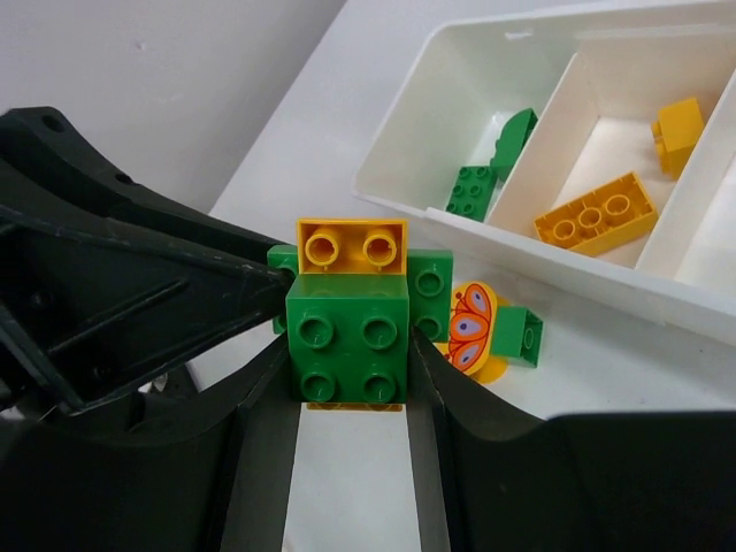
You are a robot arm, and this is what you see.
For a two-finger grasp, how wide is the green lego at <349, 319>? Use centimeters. 3.0 centimeters
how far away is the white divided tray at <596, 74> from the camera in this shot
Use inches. 11.0 inches
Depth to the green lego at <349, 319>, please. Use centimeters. 11.5 centimeters
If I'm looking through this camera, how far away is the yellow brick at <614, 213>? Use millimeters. 261 millimeters
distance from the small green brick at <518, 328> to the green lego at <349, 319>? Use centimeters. 18.4 centimeters
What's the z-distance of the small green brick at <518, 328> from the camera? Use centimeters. 27.2 centimeters
